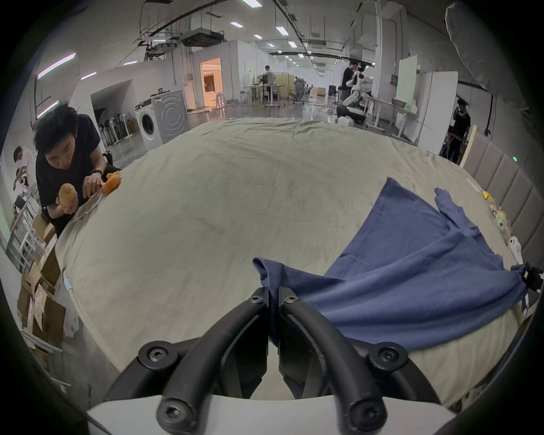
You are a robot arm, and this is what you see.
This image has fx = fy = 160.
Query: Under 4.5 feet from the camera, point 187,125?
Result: no
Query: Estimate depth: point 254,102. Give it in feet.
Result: Its depth is about 16.2 feet.
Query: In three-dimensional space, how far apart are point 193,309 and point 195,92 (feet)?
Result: It's about 25.6 feet.
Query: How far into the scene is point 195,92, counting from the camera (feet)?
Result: 16.0 feet.
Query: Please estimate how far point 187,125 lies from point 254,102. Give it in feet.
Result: Best guess: 13.4 feet.
